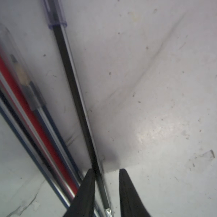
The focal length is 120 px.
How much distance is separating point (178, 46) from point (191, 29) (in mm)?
12

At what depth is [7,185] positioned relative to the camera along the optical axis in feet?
0.34

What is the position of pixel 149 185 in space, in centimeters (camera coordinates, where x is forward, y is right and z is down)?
(11.0, 3.7, 6.5)

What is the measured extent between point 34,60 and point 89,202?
84 millimetres

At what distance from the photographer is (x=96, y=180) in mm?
102

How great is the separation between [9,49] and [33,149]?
6.5 centimetres

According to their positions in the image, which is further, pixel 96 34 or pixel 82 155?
pixel 82 155

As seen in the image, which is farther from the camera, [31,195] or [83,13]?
[31,195]

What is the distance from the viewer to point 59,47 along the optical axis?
0.07 m

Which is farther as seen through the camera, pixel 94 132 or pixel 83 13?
pixel 94 132

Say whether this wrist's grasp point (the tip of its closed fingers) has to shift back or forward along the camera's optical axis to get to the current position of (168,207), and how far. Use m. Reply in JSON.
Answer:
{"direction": "forward", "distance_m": 0.022}

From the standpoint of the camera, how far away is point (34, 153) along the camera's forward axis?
93 millimetres

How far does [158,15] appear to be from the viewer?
0.07 meters

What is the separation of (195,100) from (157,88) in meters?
0.03

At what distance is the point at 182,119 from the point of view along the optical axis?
93mm

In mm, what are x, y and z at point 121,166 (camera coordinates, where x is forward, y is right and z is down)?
(102, 10, 45)

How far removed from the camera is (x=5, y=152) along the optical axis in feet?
0.31

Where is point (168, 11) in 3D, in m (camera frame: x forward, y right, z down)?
(0.073, 0.036, -0.055)

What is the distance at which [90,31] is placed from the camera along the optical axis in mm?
74

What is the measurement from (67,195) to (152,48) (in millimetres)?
127

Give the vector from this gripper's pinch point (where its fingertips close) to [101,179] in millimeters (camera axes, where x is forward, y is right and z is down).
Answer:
(6, -6, 6)

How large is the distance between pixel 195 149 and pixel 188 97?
0.04 m

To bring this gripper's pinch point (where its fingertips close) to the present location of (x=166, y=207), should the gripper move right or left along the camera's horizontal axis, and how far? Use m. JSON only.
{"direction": "right", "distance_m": 0.055}

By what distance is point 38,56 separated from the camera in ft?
0.25

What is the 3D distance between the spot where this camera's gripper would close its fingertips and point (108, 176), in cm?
1.0
